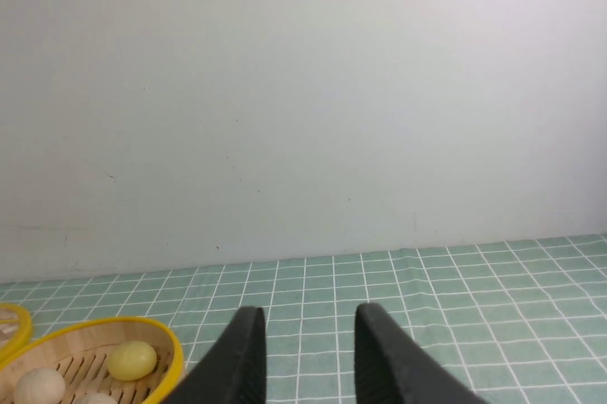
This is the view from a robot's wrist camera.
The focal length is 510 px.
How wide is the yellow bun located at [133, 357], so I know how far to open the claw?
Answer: The yellow bun located at [133, 357]: about 5.5 cm.
